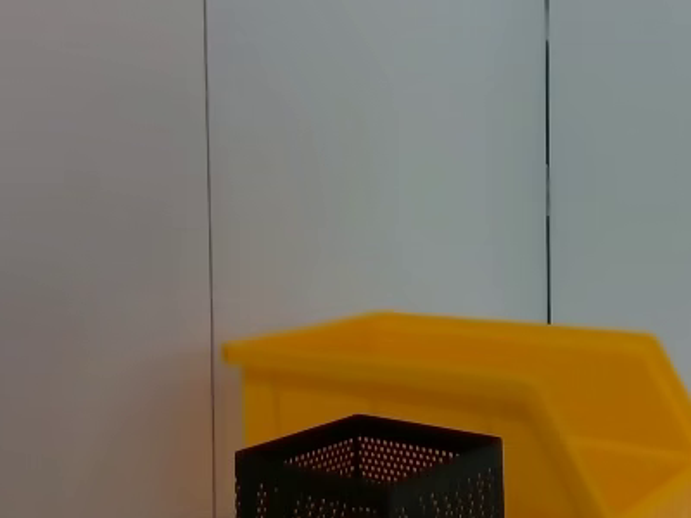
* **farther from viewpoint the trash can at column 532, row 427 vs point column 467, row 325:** point column 467, row 325
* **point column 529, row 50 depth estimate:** 88.2 cm
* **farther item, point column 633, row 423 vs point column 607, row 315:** point column 607, row 315
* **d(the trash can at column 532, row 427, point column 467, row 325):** 16.6 cm
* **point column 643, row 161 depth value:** 86.3 cm
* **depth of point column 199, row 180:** 60.5 cm
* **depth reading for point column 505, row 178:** 86.2 cm
